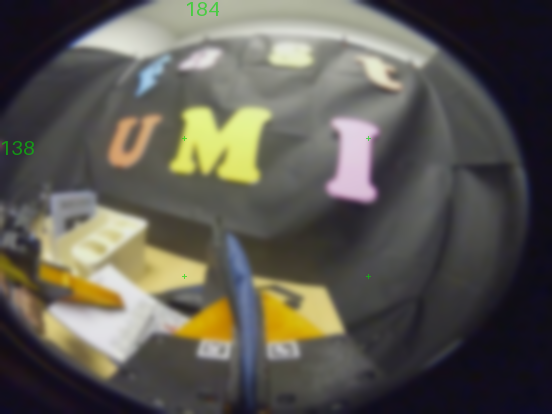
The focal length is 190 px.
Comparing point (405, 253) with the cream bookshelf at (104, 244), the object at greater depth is point (405, 253).
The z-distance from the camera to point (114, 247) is 27.5 centimetres.
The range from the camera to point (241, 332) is 7.6 centimetres.
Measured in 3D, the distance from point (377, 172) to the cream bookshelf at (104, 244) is 76.4 centimetres.
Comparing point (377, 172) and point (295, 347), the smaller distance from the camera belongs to point (295, 347).
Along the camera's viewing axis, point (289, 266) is 58.6 centimetres out.
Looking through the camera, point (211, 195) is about 59.4 centimetres away.
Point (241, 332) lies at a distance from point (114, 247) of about 37.2 centimetres.
